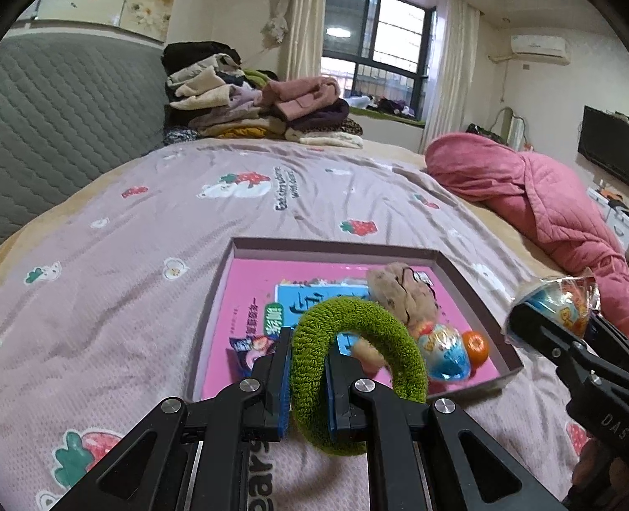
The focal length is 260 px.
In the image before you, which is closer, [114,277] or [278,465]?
[278,465]

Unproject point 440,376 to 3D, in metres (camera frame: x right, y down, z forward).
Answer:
(0.100, 0.094, 0.169)

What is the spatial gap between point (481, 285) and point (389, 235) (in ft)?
0.601

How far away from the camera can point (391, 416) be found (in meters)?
0.062

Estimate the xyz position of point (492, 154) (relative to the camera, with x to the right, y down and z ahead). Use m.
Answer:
(0.621, -0.364, 0.694)

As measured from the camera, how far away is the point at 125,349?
0.182m

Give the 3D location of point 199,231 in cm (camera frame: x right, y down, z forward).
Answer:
(-17.3, -3.8, 36.2)

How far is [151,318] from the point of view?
8.61 inches

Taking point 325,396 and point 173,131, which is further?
point 173,131

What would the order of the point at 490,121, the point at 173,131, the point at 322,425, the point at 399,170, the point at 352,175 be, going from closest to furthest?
the point at 322,425
the point at 352,175
the point at 399,170
the point at 173,131
the point at 490,121

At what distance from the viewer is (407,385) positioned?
103 mm

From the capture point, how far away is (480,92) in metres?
2.198

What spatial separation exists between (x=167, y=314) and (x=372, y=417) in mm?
236

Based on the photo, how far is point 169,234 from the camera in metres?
0.345

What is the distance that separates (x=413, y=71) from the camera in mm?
2703

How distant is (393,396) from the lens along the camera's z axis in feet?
0.232

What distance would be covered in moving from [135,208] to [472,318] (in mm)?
578

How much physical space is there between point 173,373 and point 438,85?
10.667 ft

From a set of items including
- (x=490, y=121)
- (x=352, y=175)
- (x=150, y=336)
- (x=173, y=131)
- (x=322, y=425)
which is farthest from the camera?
(x=490, y=121)

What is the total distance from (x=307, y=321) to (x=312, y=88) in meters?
1.239

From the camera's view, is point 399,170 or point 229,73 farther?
point 229,73

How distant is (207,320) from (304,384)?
0.491ft

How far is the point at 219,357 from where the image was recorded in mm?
199
